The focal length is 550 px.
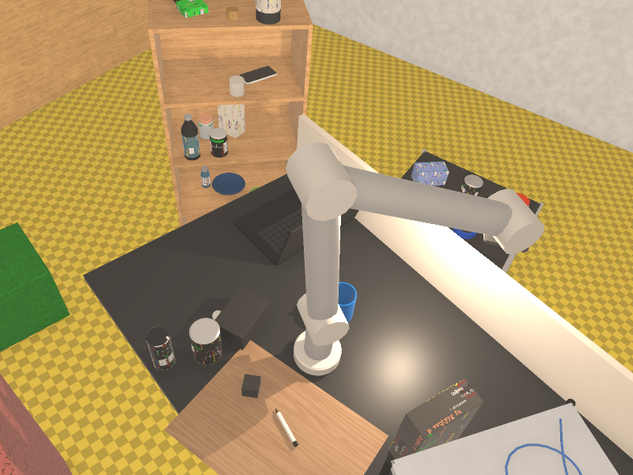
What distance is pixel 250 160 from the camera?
93.75 inches

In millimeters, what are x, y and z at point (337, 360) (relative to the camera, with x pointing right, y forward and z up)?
(53, 1385, -311)

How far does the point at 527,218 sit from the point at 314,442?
690mm

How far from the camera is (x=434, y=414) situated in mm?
1130

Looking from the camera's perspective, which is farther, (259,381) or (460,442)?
(259,381)

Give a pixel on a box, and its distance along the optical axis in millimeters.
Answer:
(437, 420), 1121 millimeters

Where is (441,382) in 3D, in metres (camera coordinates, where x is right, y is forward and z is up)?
(0.318, 1.402, -0.371)

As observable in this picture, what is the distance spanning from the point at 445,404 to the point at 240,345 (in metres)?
0.538

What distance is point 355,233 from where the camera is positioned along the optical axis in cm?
172.2

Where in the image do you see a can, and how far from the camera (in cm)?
(161, 348), 127.9 cm

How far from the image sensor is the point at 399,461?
76.7 cm

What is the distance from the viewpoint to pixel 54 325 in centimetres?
247.5

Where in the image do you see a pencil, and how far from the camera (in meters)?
(286, 428), 1.281 meters

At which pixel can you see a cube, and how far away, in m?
[251,385], 1.314 m

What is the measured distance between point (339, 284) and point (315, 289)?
337 millimetres

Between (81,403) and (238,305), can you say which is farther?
(81,403)

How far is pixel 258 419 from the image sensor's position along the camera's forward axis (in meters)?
1.302

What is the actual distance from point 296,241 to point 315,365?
353 millimetres

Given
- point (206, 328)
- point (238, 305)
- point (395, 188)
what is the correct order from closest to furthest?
point (395, 188) → point (206, 328) → point (238, 305)

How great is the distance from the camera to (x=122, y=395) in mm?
2284

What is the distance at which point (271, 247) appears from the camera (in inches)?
64.63
